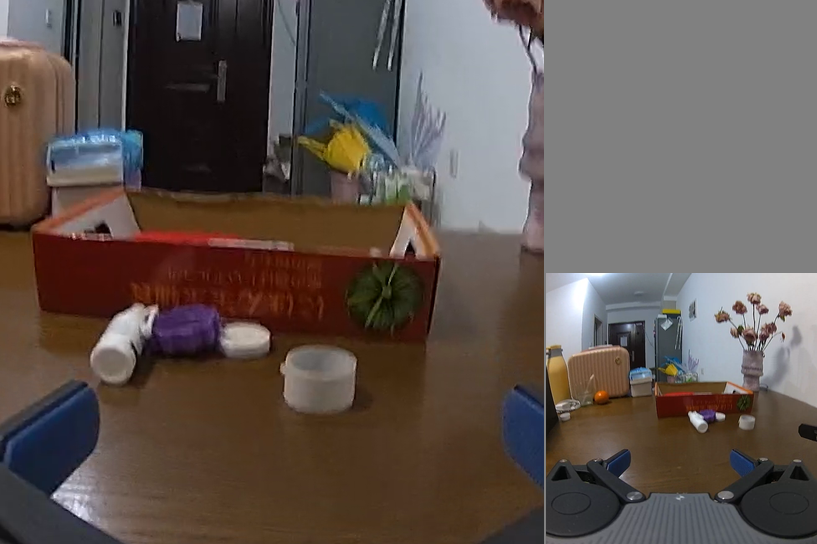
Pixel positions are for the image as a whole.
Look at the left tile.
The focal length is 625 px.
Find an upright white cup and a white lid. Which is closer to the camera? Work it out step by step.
Upright white cup: at (319, 378), depth ~ 36.7 cm
White lid: at (244, 341), depth ~ 44.4 cm
Comparison: 36.7 < 44.4
Closer to the camera: upright white cup
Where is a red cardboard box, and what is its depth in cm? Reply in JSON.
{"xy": [235, 296], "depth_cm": 47.4}
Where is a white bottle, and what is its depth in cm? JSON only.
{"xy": [122, 345], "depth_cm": 38.3}
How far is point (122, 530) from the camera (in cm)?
24.9
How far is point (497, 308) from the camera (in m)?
0.567
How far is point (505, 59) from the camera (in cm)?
163.0
